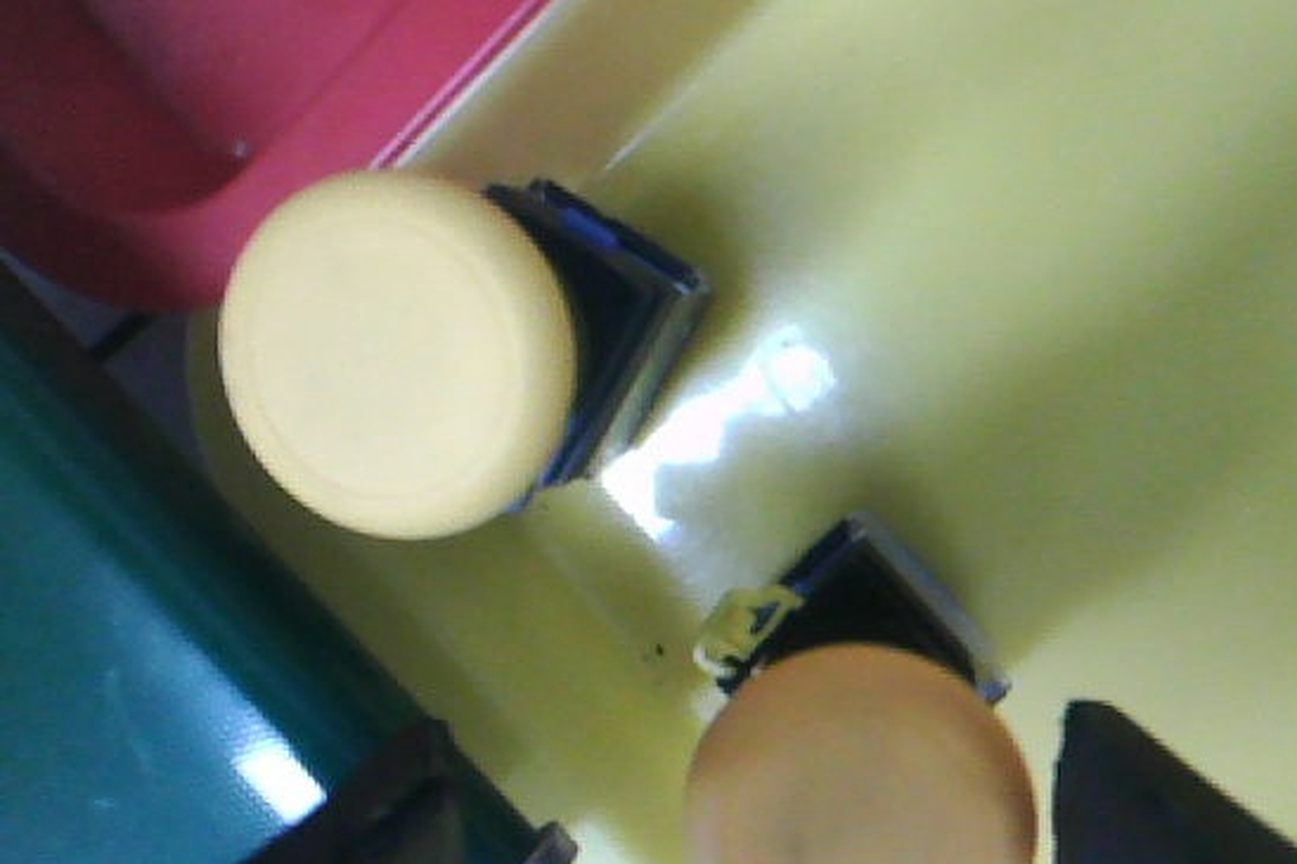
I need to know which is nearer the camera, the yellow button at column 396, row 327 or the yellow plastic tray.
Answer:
The yellow button
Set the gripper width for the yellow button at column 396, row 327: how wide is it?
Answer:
1.5 inches
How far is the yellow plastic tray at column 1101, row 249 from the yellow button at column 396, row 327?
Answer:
4.4 inches
